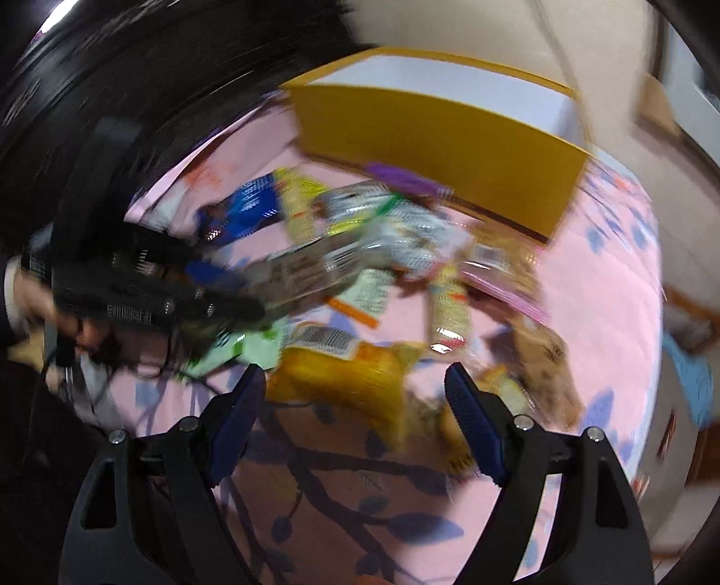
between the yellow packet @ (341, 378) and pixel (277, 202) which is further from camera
Pixel (277, 202)
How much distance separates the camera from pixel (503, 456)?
2.4 inches
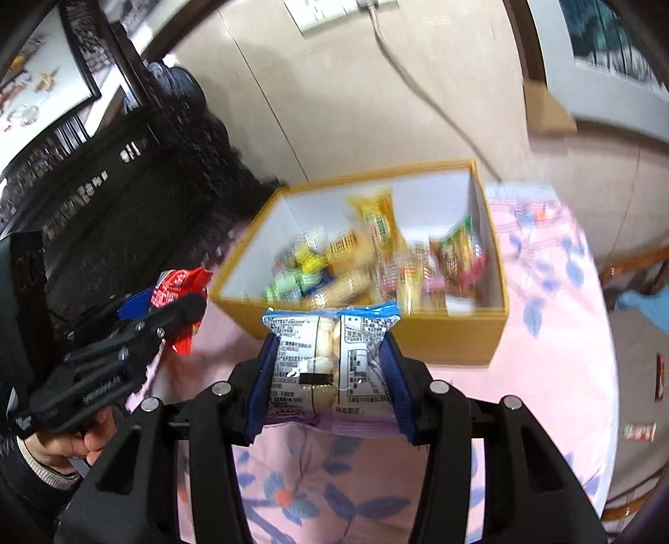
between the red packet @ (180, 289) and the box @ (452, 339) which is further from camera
The box
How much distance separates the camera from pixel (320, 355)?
4.2 inches
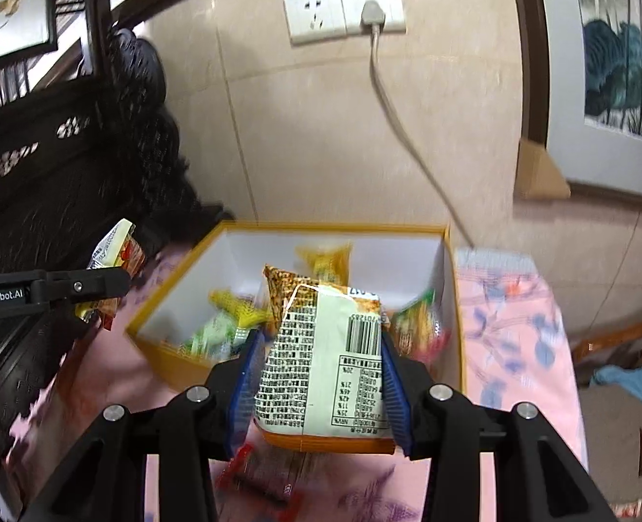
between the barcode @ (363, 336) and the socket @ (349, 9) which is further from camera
The socket
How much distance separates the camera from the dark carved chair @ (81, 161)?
14.5 inches
